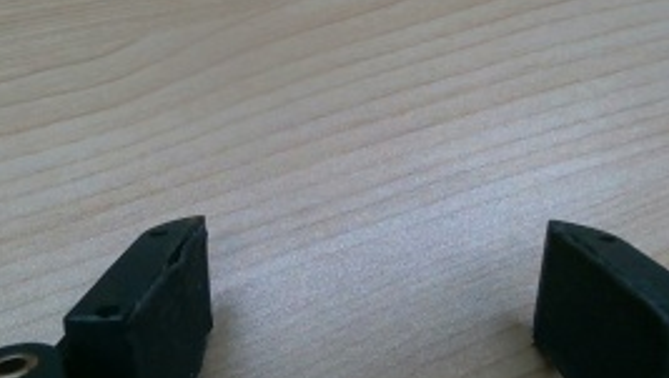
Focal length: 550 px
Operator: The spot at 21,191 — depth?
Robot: 12.0 cm
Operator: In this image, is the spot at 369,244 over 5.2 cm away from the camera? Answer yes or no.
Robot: yes
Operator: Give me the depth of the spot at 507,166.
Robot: 12.8 cm
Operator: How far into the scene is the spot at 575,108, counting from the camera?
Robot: 13.8 cm
